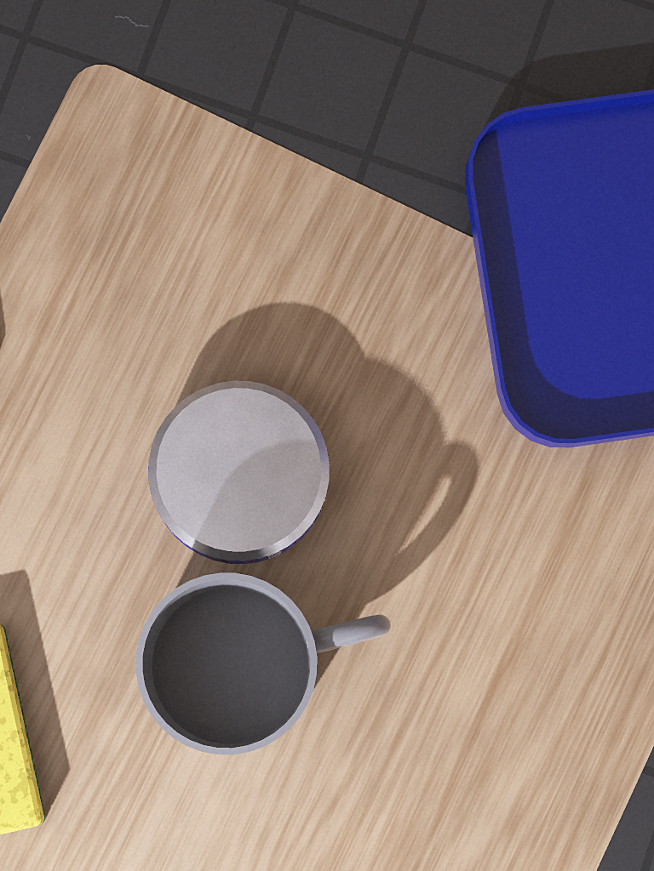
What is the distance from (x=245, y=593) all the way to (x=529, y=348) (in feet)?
0.595

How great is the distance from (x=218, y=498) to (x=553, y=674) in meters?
0.183

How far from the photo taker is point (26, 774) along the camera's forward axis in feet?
3.473

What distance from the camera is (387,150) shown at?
1.122 metres

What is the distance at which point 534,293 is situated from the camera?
3.647ft

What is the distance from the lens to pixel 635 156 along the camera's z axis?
1.120 m

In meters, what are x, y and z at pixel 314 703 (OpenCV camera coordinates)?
(-0.006, 0.128, 1.090)

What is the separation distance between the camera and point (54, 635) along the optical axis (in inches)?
42.94

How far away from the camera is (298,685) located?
1.087 metres

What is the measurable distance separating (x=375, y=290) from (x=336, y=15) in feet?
0.456

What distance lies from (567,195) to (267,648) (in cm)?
26.5

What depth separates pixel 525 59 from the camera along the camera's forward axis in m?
1.129

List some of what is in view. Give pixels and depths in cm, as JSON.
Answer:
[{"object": "mug", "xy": [234, 662], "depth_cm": 108.7}]

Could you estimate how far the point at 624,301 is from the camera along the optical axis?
1.112 meters

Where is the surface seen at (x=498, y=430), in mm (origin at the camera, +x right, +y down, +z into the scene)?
(83, -2, 1107)
